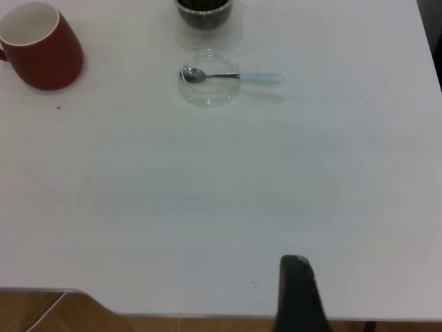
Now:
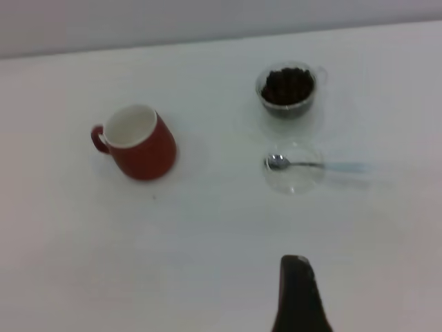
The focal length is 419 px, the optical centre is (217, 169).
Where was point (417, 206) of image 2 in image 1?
[325, 117]
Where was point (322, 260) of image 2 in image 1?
[234, 168]
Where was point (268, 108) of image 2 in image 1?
[185, 15]
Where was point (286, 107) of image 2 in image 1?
[204, 13]
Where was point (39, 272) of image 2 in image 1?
out of view
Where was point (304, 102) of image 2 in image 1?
[222, 9]
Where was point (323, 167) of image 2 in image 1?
[239, 79]
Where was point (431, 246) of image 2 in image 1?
[336, 153]
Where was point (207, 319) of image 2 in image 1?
[117, 227]
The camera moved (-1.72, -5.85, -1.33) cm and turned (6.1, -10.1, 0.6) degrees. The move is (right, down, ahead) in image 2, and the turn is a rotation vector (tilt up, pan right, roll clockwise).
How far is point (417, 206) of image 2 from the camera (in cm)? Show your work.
In image 1: (325, 117)
Lens distortion: small
Corrected for the turn = (325, 117) rotated by (-6.1, 10.1, -0.6) degrees = (407, 159)
Parallax in y = 159 - 206 = -47 px
Pixels from centre = 159 - 169 = -10 px
Depth = (focal length × move down - pixels from centre × move ahead) / parallax = (419 × (-5.85) - (-10) × (-1.33)) / (-47) = (-2451.15 - 13.3) / (-47) = -2464.45 / (-47) = 52.4 cm
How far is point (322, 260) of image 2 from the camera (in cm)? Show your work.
In image 1: (234, 168)
Lens distortion: small
Corrected for the turn = (234, 168) rotated by (-6.1, 10.1, -0.6) degrees = (310, 213)
Parallax in y = 213 - 260 = -47 px
Pixels from centre = 213 - 169 = 44 px
Depth = (focal length × move down - pixels from centre × move ahead) / parallax = (419 × (-5.85) - 44 × (-1.33)) / (-47) = (-2451.15 - (-58.52)) / (-47) = -2392.63 / (-47) = 50.9 cm
